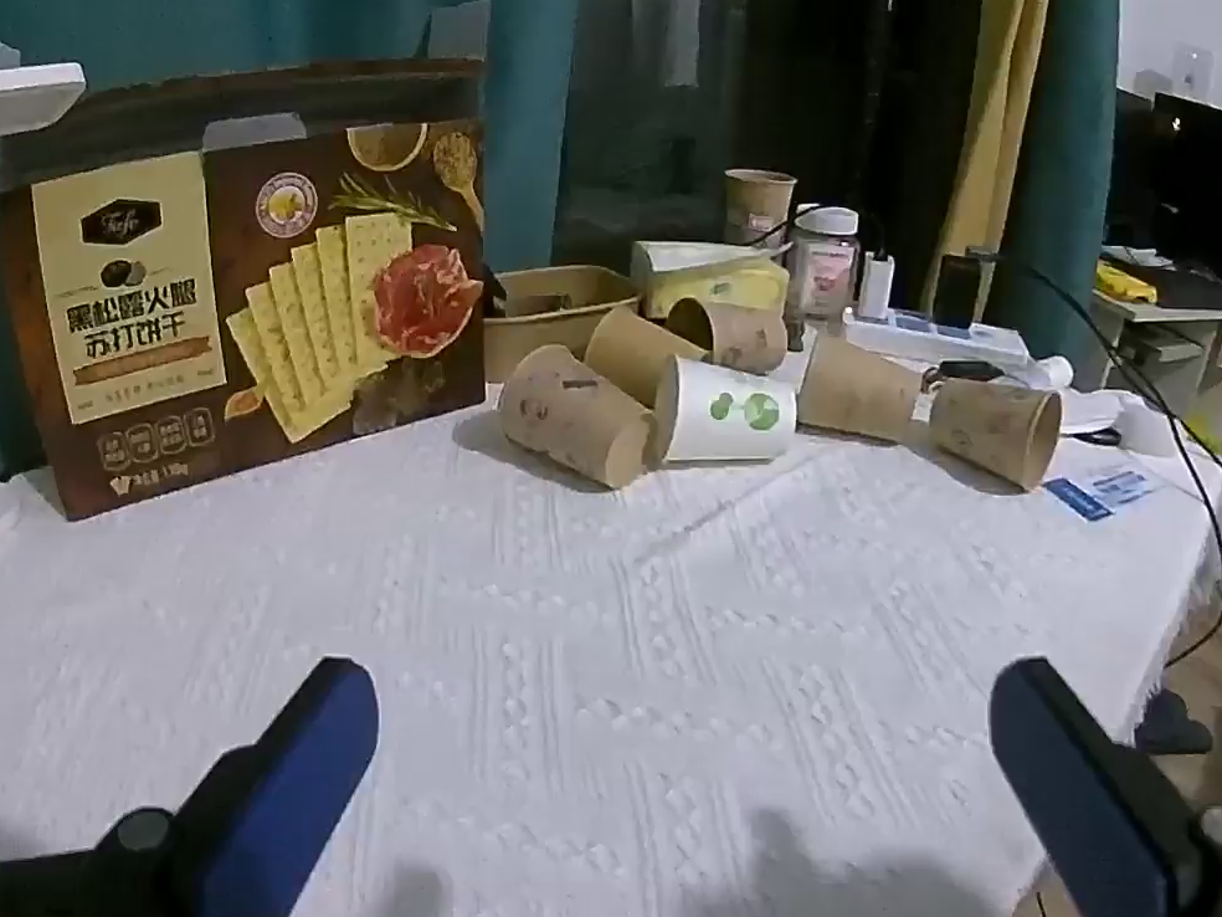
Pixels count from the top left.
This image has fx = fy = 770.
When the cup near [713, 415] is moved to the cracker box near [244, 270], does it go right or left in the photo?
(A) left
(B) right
A
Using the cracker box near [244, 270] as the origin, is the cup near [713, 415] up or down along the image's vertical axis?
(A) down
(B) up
A
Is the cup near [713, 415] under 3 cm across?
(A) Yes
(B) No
B
